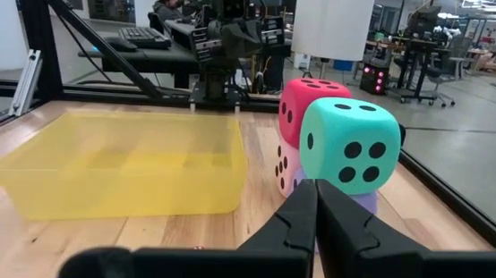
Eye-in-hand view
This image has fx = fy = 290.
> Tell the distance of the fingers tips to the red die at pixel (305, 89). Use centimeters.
Distance is 24.9 centimeters.
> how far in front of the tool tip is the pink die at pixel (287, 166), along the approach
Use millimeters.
Close to 243 millimeters.
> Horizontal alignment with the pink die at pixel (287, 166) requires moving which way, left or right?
Left, no doubt.
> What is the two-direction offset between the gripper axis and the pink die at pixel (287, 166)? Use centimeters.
It's 1.1 centimeters left and 10.8 centimeters down.
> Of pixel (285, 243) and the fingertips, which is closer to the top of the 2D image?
The fingertips are closer to the top edge than pixel (285, 243).
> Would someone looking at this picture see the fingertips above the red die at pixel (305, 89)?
No.
